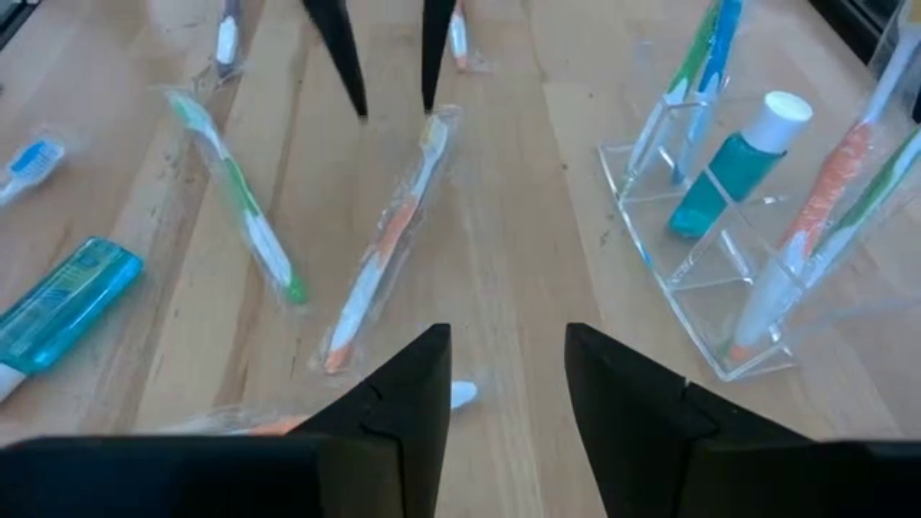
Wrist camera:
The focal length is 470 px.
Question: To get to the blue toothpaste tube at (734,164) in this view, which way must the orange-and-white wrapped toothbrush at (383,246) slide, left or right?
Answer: right

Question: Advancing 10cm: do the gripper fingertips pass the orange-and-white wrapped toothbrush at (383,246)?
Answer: no

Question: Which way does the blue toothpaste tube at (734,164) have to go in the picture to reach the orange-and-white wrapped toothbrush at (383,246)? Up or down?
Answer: down

